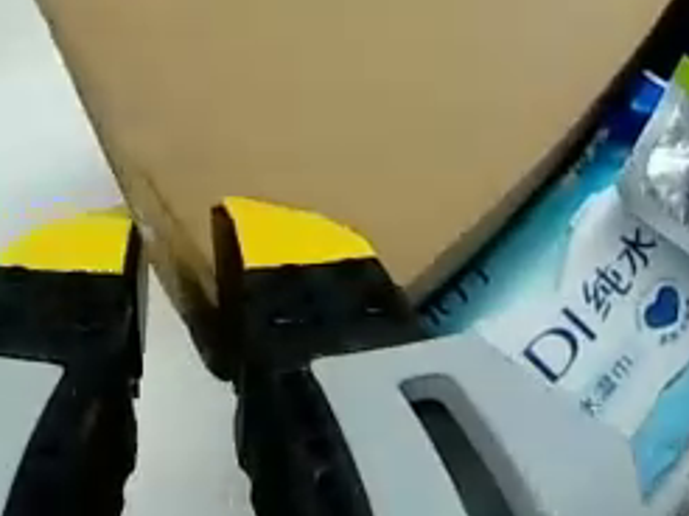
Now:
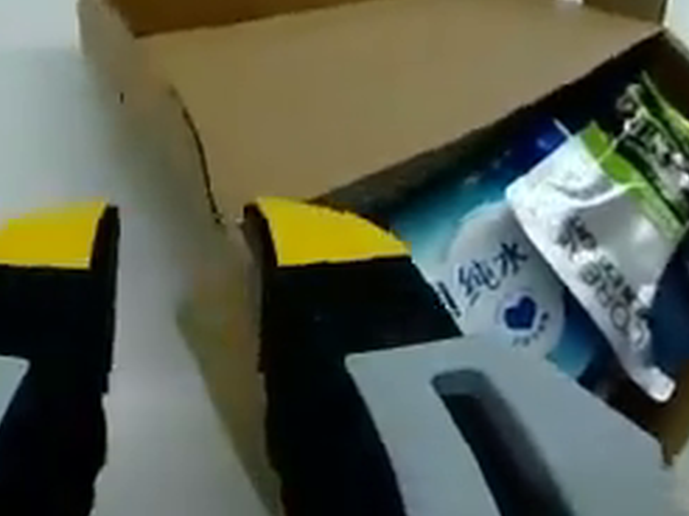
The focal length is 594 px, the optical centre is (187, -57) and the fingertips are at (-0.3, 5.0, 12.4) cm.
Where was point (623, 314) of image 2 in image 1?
out of view
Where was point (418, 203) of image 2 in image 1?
[520, 225]
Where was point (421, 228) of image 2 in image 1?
[528, 251]
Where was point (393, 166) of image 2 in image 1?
[493, 208]
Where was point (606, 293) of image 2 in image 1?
out of view
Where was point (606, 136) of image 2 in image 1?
out of view
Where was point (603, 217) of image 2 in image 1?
out of view
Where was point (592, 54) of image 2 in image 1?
out of view
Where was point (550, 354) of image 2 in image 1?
out of view
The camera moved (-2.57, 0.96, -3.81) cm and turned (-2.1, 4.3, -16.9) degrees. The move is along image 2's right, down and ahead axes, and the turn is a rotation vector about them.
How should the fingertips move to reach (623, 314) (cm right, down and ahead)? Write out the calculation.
Match in image 1: out of view, so can't triangulate
Depth: about 14.3 cm
Right of the camera: about 16.4 cm
Down from the camera: about 14.0 cm
Offset = (right, down, depth) - fingertips = (16.4, 14.0, 14.3) - (-0.3, 5.0, 12.4) = (16.7, 9.0, 1.9) cm
Would closing now pinch that exact spot? no
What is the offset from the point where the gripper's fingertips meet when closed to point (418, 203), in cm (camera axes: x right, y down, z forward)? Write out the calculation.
Match in image 1: (520, 225)
Lens distortion: too large to triangulate
Depth: about 20.3 cm
Right of the camera: about 9.0 cm
Down from the camera: about 10.1 cm
Offset = (right, down, depth) - fingertips = (9.0, 10.1, 20.3) - (-0.3, 5.0, 12.4) = (9.3, 5.1, 7.9) cm
Would closing now pinch that exact spot? no
